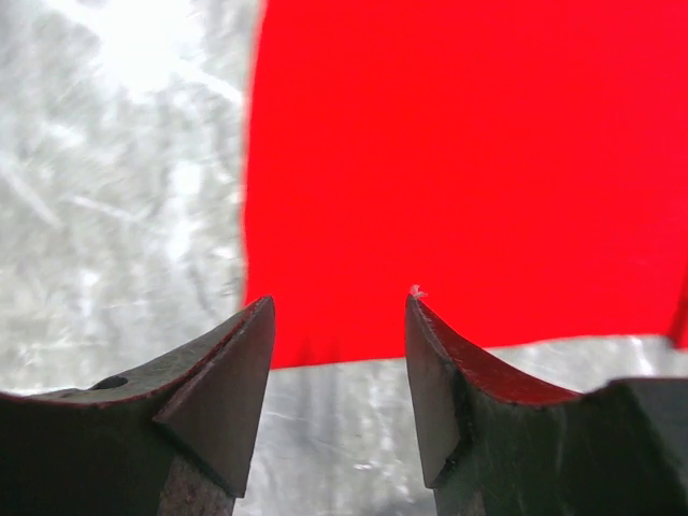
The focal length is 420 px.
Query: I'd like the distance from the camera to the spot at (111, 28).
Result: Approx. 189mm
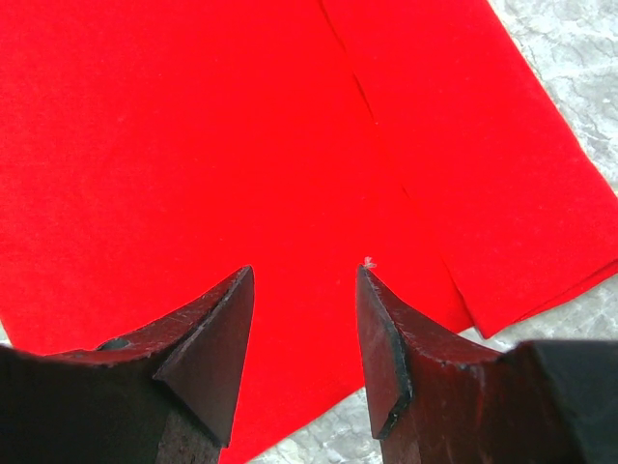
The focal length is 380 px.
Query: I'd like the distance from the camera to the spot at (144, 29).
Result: Approx. 251mm
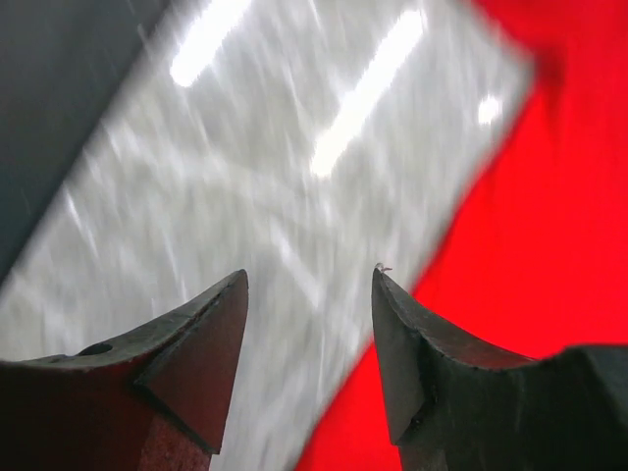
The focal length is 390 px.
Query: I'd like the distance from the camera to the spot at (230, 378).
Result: Approx. 123mm
